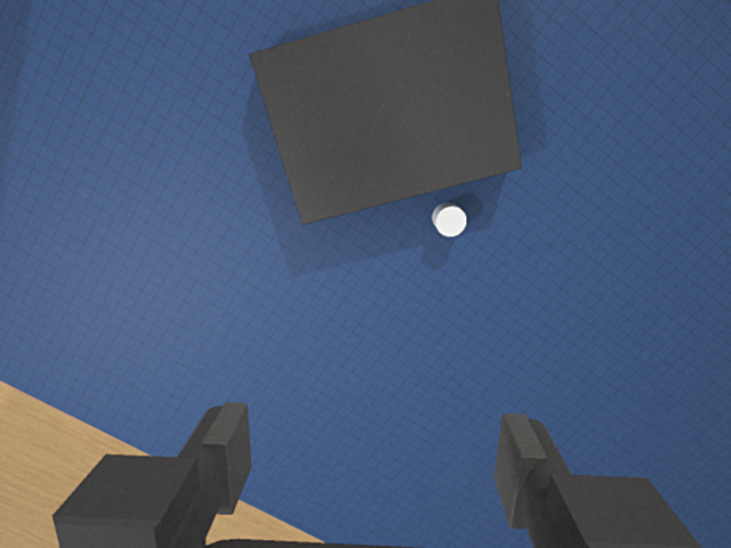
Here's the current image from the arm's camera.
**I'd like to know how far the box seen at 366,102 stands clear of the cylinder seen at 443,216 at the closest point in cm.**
2.0

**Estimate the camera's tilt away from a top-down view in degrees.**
19

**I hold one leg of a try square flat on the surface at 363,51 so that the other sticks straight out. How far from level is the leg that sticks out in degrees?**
90

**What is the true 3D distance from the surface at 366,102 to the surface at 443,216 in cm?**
12.0

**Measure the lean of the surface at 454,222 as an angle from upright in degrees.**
90

